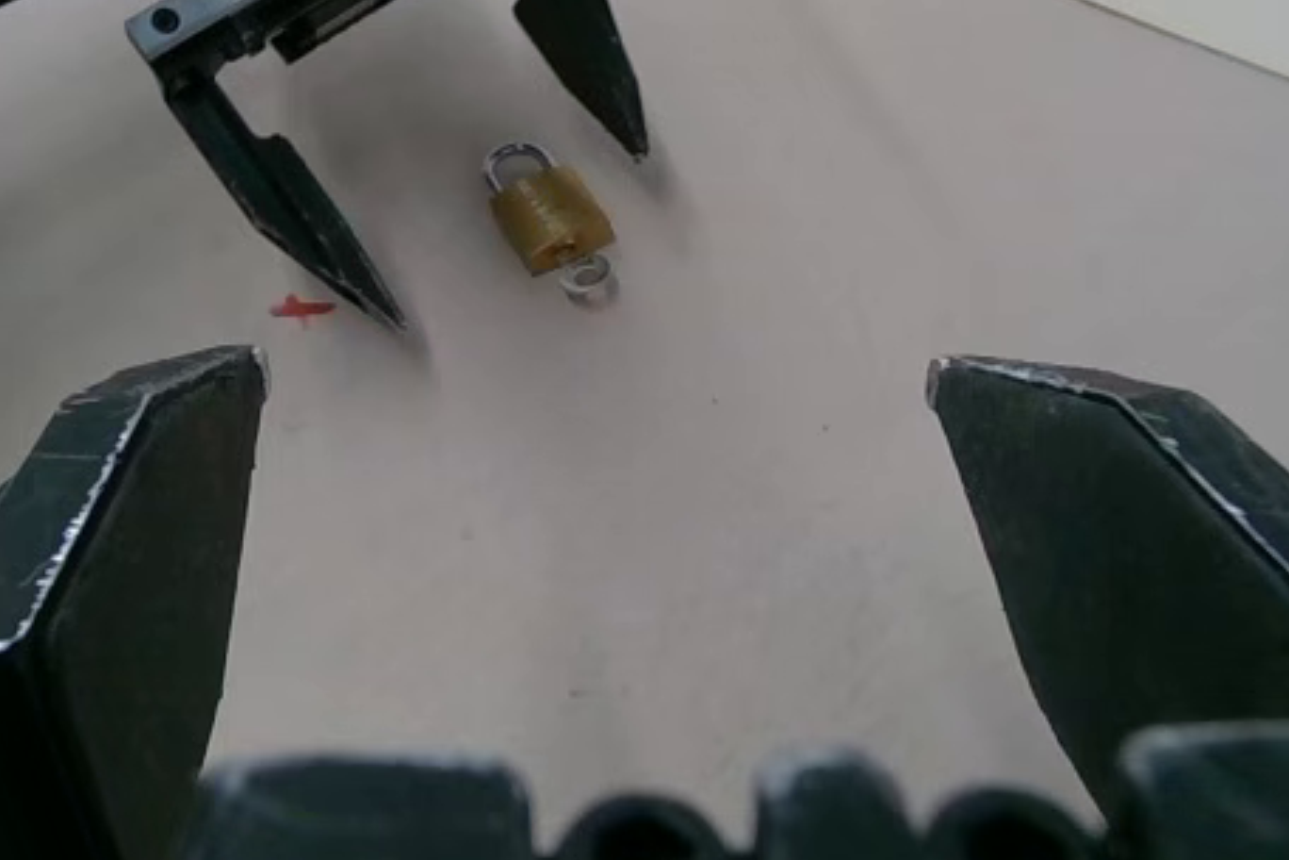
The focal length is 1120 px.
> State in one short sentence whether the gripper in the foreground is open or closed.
The foreground gripper is open.
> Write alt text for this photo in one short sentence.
A small brass padlock with a key in it lies on a pale surface between the dark fingers of a robot gripper.
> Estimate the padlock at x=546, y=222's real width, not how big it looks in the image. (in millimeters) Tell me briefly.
Close to 23 millimetres.
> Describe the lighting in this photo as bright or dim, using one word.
Dim
